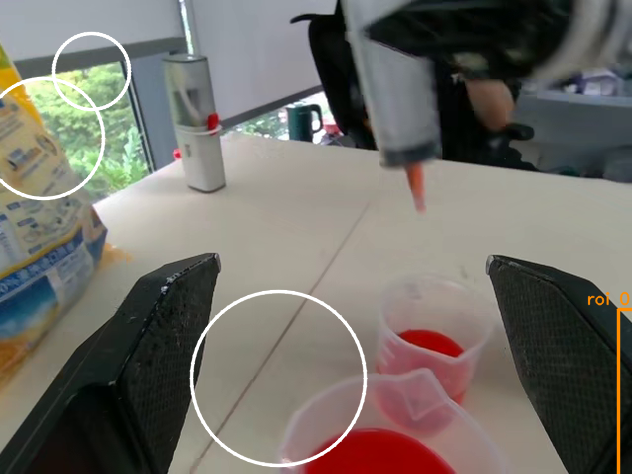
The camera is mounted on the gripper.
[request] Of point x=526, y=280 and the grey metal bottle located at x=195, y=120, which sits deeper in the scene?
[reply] The grey metal bottle located at x=195, y=120.
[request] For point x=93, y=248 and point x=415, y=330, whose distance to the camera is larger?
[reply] Point x=93, y=248.
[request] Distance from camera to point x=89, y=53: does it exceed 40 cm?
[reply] Yes.
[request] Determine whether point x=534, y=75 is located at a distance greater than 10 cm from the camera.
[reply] Yes.
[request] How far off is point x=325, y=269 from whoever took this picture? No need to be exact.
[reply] Roughly 42 cm.
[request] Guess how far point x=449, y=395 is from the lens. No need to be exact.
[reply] Roughly 26 cm.
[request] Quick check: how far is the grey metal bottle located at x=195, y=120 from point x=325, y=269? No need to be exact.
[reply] Roughly 28 cm.
